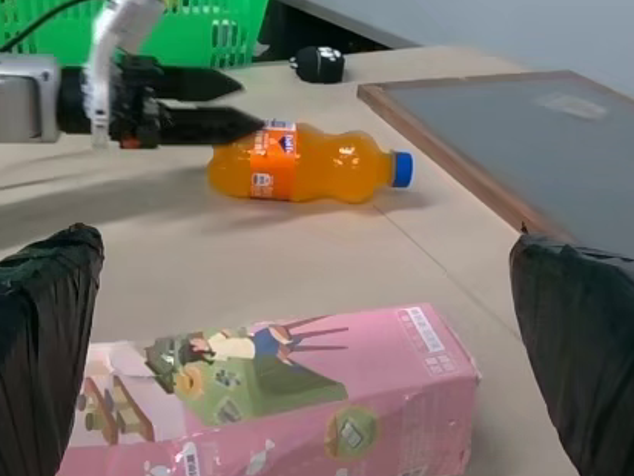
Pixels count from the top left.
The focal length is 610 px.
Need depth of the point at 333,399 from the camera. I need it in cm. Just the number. 25
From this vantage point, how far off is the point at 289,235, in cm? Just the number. 42
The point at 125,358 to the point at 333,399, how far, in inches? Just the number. 4
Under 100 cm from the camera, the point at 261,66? Yes.
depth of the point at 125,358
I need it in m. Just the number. 0.26
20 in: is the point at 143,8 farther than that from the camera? No.
